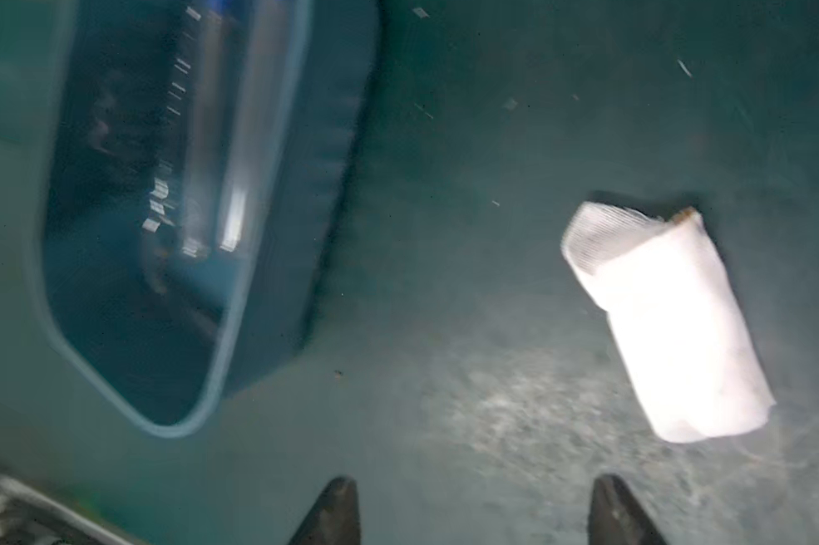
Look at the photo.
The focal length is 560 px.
Q: distance from camera to the wipe?
A: Approx. 21.5 centimeters
Q: Wider than 2.2 centimeters? I mean the wipe.
A: Yes
